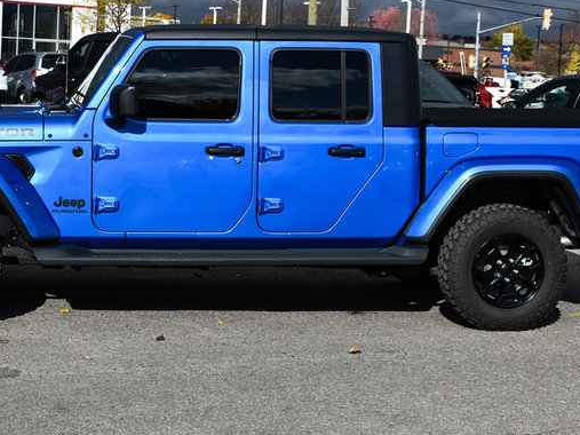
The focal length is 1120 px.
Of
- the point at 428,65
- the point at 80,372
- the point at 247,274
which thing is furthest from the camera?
the point at 428,65

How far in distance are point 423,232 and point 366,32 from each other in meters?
1.33

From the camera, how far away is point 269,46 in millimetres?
7096

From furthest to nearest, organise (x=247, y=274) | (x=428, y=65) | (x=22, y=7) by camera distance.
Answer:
1. (x=22, y=7)
2. (x=428, y=65)
3. (x=247, y=274)

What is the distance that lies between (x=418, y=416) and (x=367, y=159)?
2.12 metres

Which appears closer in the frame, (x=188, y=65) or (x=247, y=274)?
(x=188, y=65)

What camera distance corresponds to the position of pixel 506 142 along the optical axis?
7.15 m

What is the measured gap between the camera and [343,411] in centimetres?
545

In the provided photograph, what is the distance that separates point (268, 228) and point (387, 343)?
1021mm

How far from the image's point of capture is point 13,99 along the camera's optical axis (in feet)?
94.4

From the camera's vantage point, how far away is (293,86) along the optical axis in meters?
7.10

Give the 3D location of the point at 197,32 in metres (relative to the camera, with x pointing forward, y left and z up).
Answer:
(7.02, 0.58, 1.16)

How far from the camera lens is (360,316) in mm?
7647

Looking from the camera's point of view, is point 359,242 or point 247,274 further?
point 247,274

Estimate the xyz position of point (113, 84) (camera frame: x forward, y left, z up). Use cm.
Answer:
(691, 109, 83)

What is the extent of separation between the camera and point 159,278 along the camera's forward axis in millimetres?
8684

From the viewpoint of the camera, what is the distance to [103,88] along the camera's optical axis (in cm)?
693

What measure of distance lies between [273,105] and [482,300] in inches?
71.4

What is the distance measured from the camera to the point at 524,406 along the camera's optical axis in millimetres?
5637

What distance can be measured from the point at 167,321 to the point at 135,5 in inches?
2619

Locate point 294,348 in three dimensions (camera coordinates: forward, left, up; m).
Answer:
(6.67, -0.03, -0.77)

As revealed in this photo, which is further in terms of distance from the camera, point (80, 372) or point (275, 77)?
point (275, 77)

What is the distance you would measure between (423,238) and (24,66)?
24.8 meters
